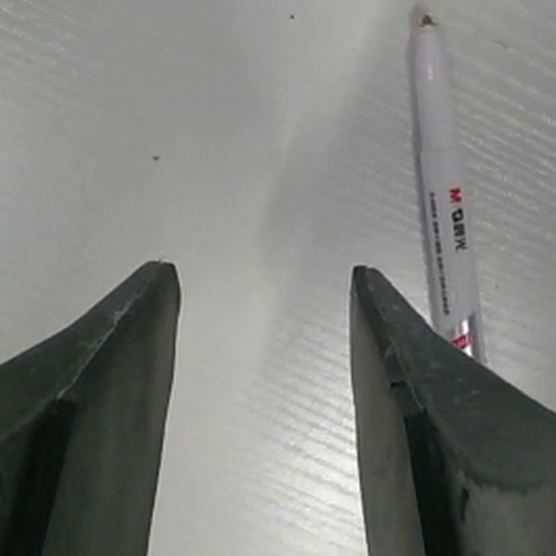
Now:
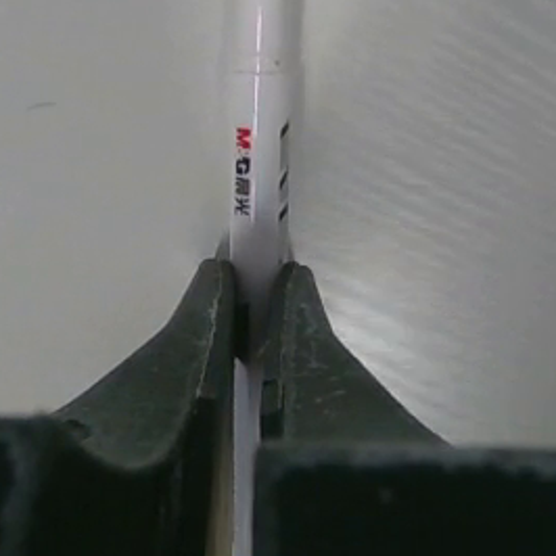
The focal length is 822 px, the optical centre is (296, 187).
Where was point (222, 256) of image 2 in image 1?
moved
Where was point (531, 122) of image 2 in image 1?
[531, 155]
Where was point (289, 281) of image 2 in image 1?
on the gripper
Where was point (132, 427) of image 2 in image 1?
on the gripper
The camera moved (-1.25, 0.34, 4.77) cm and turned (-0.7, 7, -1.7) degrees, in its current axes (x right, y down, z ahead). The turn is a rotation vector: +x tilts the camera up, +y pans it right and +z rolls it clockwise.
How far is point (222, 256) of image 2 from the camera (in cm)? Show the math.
Same point in image 1: it moved, so can't triangulate
Depth: about 14.9 cm
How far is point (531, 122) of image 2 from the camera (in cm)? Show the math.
Same point in image 1: (531, 155)
Lens distortion: small
Corrected for the turn = (531, 155) rotated by (0.7, -7, 1.7) degrees = (427, 151)
Disparity in x = 427 - 531 = -104 px
Pixels from centre = 427 - 296 = 131 px
Depth = (focal length * move right - pixels from centre * move ahead) / disparity = (822 * (-1.25) - 131 * 4.77) / (-104) = (-1027.5 - 624.87) / (-104) = -1652.37 / (-104) = 15.9 cm
